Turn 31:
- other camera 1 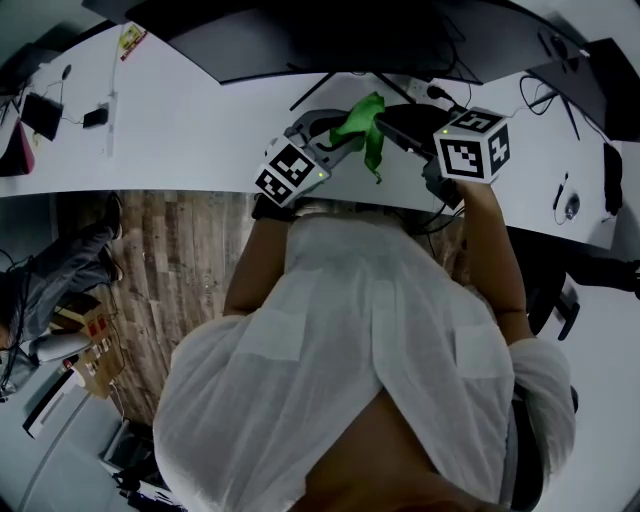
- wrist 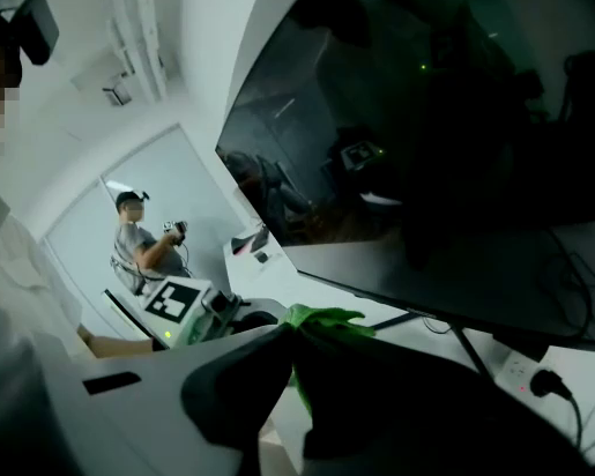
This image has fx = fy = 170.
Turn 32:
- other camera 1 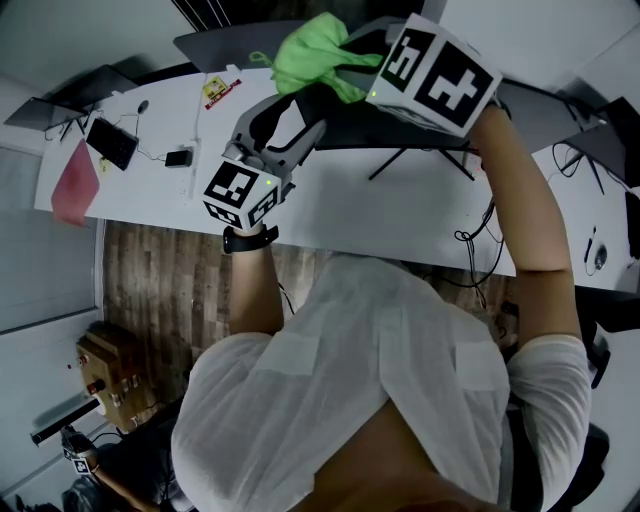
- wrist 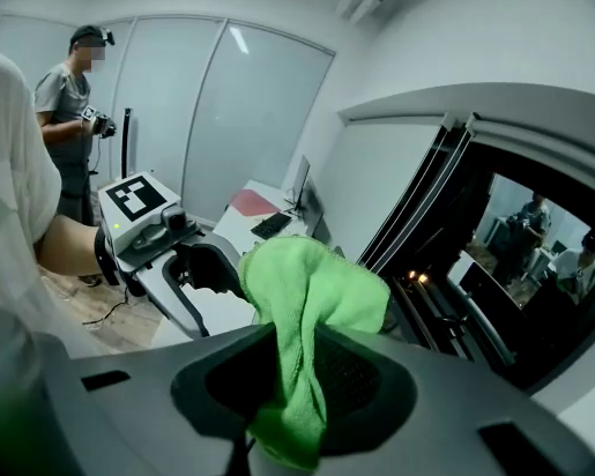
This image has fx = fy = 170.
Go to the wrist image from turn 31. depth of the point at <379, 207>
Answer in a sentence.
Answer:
Seen from the camera, the point at <379, 207> lies at a depth of 0.158 m.
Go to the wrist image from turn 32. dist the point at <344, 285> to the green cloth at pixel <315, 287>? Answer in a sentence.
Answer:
The real-world distance between the point at <344, 285> and the green cloth at pixel <315, 287> is approximately 0.020 m.
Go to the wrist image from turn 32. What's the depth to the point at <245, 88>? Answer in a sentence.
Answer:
The camera's distance to the point at <245, 88> comes out to 1.373 m.
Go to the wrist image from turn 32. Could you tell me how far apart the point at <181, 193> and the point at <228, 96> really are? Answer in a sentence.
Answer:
Taking depth into account, the point at <181, 193> and the point at <228, 96> are 1.225 m apart.
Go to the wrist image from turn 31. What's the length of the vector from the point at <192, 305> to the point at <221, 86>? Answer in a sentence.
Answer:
The distance of the point at <192, 305> from the point at <221, 86> is about 1.422 m.
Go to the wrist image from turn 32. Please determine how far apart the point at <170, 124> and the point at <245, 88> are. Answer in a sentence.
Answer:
Measured point to point, the point at <170, 124> and the point at <245, 88> are 0.904 m apart.
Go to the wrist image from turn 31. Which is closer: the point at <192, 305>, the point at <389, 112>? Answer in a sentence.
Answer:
Of the two, the point at <192, 305> and the point at <389, 112>, the one nearest the camera is the point at <389, 112>.
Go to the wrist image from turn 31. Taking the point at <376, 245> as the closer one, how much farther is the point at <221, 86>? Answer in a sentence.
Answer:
The extra depth of the point at <221, 86> over the point at <376, 245> is 0.732 m.
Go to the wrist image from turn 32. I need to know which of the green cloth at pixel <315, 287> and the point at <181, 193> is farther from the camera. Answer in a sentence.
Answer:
Of the green cloth at pixel <315, 287> and the point at <181, 193>, the one with the larger depth is the point at <181, 193>.
